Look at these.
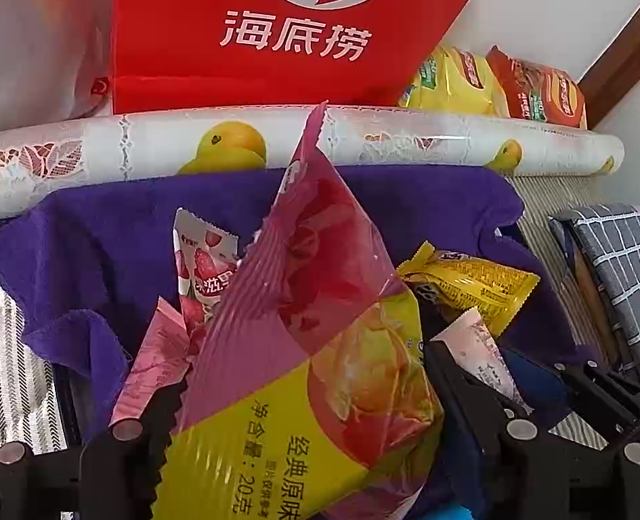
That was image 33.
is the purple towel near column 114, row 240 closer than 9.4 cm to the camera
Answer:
no
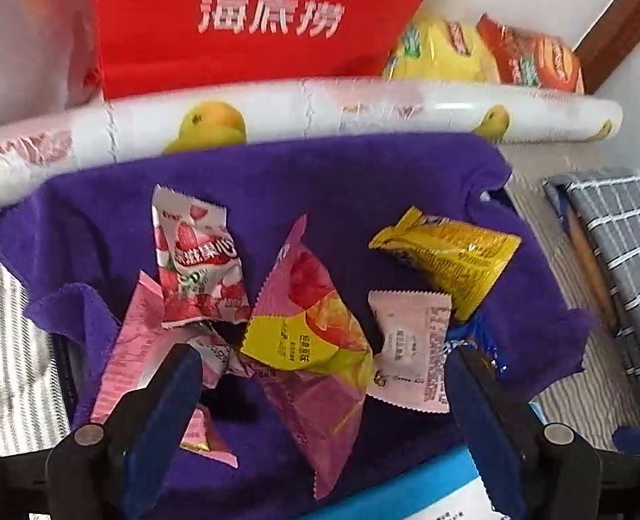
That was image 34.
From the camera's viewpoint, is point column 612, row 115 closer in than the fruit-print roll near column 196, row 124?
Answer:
no
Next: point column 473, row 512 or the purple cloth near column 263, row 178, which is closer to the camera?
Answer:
point column 473, row 512
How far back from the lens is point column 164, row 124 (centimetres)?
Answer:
~21.9 cm
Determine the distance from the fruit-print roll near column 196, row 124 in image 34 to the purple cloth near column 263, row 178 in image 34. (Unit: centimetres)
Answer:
~5.8 cm
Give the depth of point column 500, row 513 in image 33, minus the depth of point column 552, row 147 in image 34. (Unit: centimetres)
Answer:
-37.0 cm
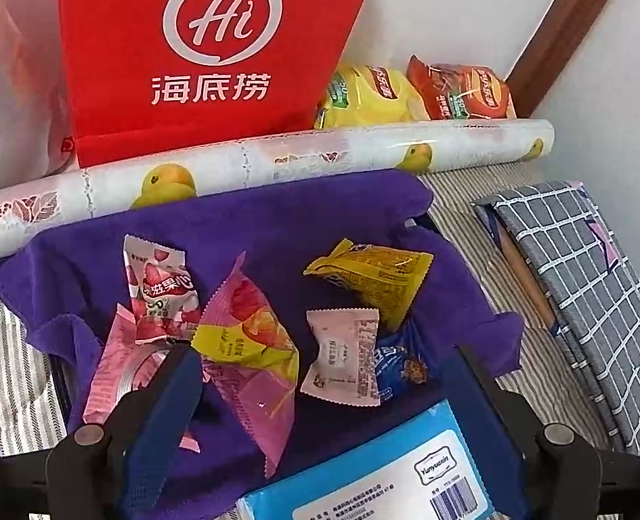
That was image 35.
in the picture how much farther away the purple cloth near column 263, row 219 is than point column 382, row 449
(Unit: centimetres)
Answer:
~11.5 cm
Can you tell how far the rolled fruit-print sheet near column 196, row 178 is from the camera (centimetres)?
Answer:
~29.6 cm
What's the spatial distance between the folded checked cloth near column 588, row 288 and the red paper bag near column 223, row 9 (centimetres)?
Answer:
~47.0 cm
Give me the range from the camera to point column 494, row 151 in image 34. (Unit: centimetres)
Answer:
~32.2 cm
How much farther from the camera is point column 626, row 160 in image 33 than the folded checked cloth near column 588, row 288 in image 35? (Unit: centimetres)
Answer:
13.8 cm
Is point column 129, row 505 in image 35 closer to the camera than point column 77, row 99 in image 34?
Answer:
yes
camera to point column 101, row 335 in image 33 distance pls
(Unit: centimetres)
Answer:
~17.3 cm
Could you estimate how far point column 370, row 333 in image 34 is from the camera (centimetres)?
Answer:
~25.8 cm
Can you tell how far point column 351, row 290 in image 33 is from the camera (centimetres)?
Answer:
~9.8 cm
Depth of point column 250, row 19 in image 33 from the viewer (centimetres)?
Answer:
~21.1 cm
